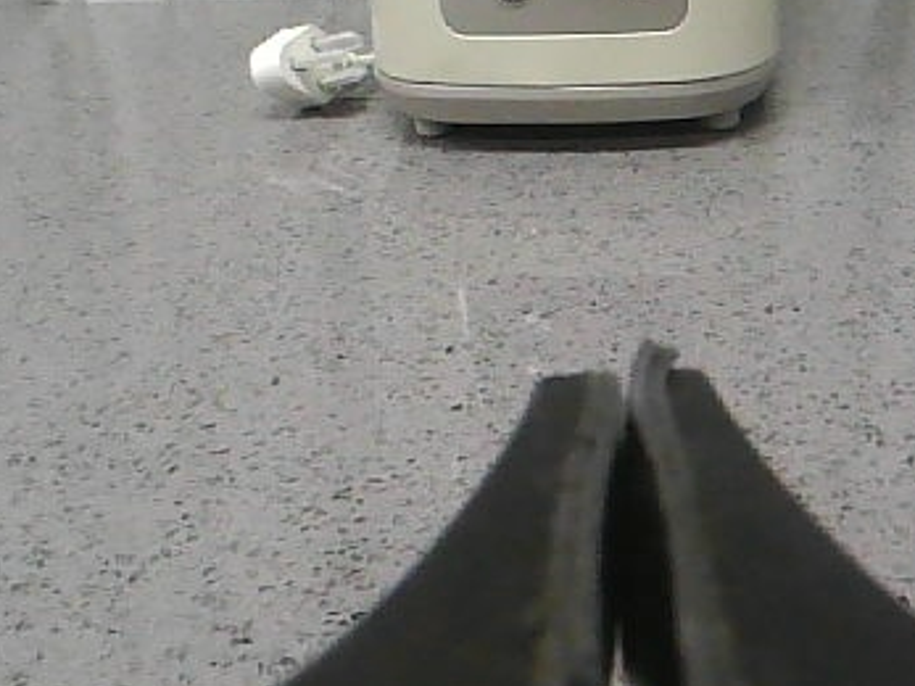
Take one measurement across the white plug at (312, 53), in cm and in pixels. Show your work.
Physical size ≈ 3.2 cm
Edges: (312, 25), (312, 106)
Size in pixels = 106 - 25 = 81 px
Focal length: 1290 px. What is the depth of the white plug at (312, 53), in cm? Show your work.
Distance from the camera = focal length · physical size / size in pixels = 1290 · 3.2 / 81 = 51.0 cm
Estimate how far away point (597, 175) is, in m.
0.438
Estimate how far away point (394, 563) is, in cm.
25.1
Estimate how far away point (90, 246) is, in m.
0.399
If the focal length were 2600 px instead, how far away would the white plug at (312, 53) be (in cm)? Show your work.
Distance from the camera = focal length · physical size / size in pixels = 2600 · 3.2 / 81 = 102.7 cm
